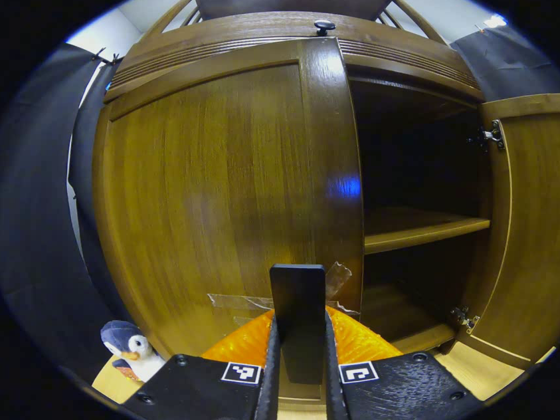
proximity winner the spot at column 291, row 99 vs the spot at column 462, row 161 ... The spot at column 291, row 99
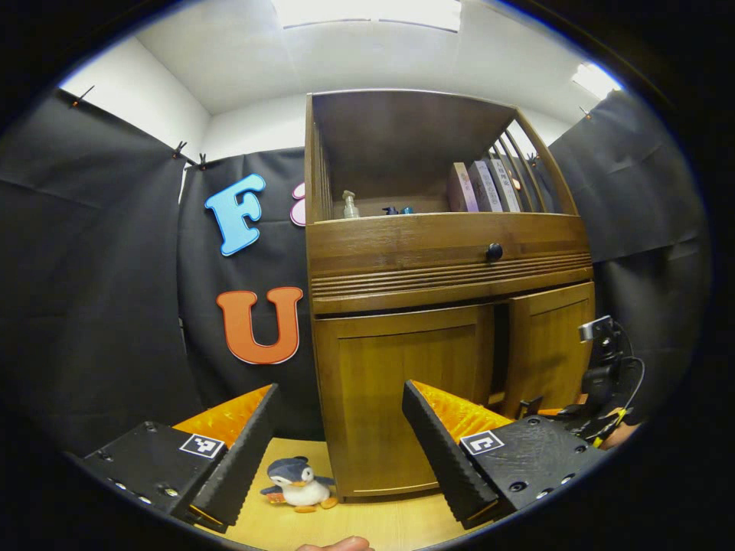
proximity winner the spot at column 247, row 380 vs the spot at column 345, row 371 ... The spot at column 345, row 371
